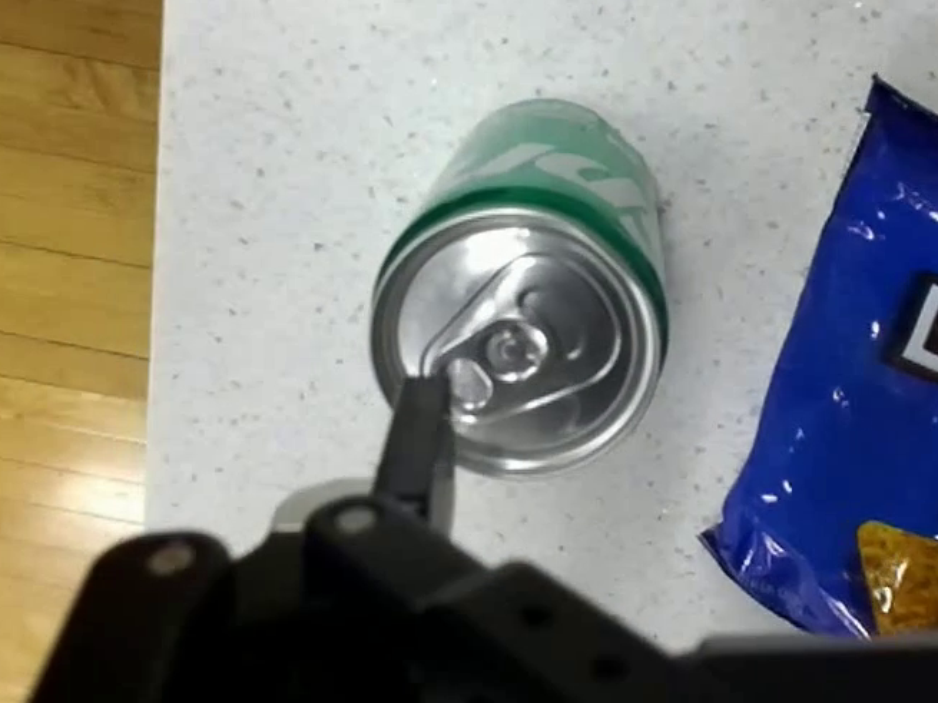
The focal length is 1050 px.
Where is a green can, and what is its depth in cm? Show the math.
Pixel: (529, 277)
Endpoints: (417, 215), (658, 376)
Span in the image = √((658 − 417)² + (376 − 215)²) = 290 px
Real span ≈ 5.3 cm
Depth = focal length × real span / span in the image = 1050 × 5.3 / 290 = 19.2 cm
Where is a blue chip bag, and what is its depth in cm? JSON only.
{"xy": [888, 405], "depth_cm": 26.1}
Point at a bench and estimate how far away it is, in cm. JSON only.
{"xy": [301, 46], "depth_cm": 28.0}
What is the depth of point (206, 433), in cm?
32.1
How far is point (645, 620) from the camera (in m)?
0.33
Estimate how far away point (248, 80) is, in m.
0.28
